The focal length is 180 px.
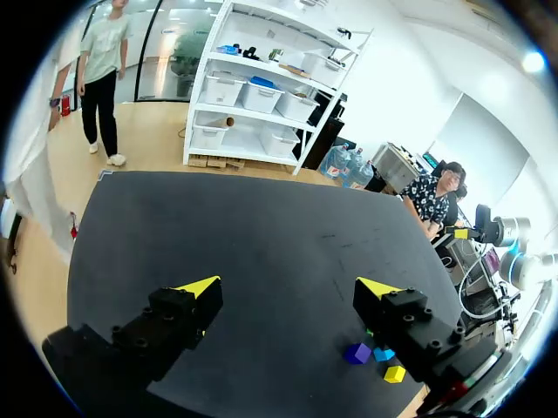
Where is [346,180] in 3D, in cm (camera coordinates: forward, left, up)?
(212.0, -71.4, 38.9)

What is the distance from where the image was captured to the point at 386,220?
1.980 feet

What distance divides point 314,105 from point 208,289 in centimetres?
162.7

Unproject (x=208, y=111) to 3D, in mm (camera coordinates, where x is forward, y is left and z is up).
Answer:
(1272, 660, 849)

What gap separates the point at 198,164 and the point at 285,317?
4.925ft

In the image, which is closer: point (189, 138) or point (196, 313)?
point (196, 313)

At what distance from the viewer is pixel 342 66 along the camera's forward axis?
1.067 metres

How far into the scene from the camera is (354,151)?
2148mm

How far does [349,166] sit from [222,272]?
2086mm

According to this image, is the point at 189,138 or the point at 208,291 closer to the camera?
the point at 208,291

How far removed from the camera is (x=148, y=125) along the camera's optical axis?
1.475 m

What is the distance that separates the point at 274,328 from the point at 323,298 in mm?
111

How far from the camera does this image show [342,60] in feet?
3.564

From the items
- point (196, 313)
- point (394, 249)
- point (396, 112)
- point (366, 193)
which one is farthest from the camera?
point (396, 112)

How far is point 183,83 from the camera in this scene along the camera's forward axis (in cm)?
191.8

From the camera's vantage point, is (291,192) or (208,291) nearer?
(208,291)

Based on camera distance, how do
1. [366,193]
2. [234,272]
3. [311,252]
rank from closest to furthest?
[234,272] < [311,252] < [366,193]

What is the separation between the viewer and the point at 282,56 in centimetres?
106.6

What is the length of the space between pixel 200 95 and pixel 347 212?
1.347 meters

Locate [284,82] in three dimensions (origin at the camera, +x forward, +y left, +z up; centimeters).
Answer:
(144.6, 2.7, 125.9)

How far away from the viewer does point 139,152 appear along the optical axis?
120.2 cm

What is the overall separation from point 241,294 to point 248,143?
5.269 ft

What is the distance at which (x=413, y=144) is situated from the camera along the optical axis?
2.533m
